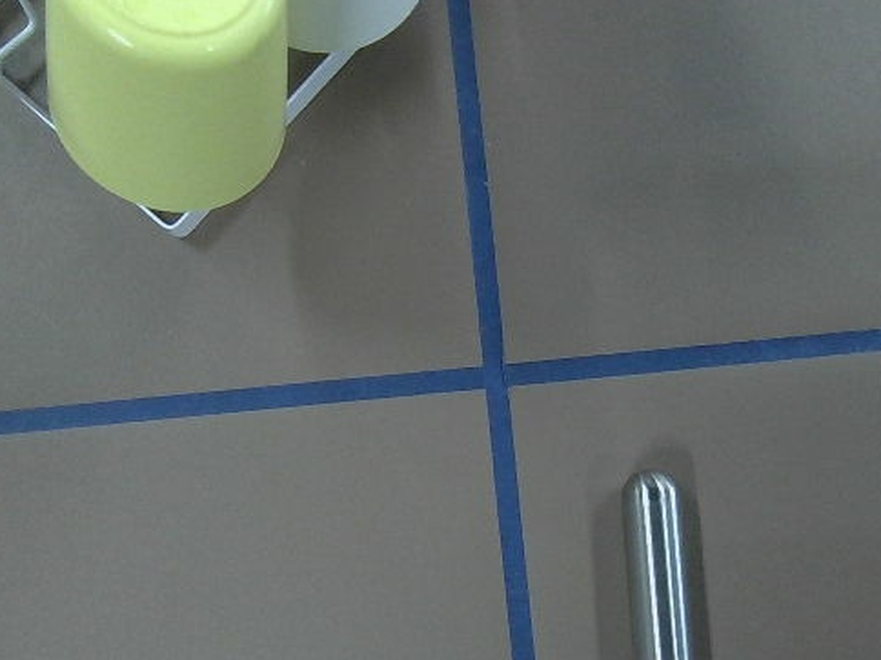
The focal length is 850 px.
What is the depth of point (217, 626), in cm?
36.0
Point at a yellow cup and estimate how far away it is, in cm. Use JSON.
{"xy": [166, 82], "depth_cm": 22.2}
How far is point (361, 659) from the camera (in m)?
0.361
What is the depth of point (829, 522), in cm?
36.8
